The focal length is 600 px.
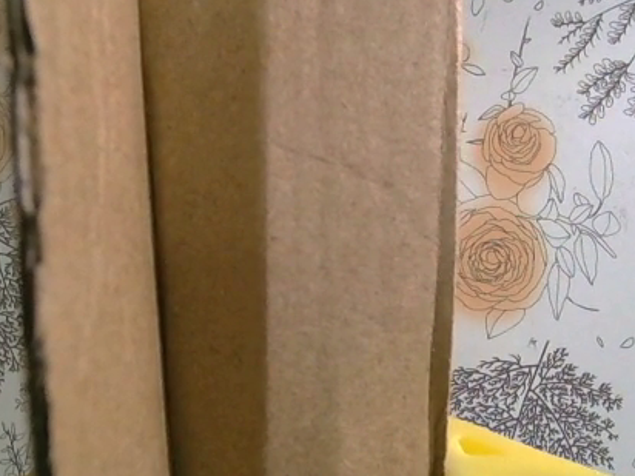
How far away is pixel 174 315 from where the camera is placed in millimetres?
62

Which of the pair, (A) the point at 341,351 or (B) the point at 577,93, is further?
(B) the point at 577,93

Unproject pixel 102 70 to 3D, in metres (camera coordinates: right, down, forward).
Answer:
(-0.019, -0.015, 0.051)

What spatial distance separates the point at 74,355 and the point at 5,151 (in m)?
0.20

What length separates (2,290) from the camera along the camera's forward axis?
212 millimetres

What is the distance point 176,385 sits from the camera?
0.06 metres

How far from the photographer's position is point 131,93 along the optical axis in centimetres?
5.7

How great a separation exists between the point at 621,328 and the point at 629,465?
4.8 cm

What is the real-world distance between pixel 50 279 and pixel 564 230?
201 millimetres

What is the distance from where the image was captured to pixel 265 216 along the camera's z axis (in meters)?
0.06

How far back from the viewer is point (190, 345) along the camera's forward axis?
0.06 meters

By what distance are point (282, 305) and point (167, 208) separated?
0.01 metres

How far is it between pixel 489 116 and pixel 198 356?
17.8cm

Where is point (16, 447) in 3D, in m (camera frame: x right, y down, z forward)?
(-0.108, 0.075, 0.210)

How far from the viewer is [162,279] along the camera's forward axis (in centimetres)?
6.2

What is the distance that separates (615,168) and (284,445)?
19.2 cm

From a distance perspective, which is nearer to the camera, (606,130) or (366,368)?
(366,368)

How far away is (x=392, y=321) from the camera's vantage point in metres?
0.07

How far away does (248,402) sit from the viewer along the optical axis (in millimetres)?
63

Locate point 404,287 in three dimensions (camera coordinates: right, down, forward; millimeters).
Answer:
(9, 5, 65)

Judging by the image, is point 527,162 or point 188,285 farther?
point 527,162
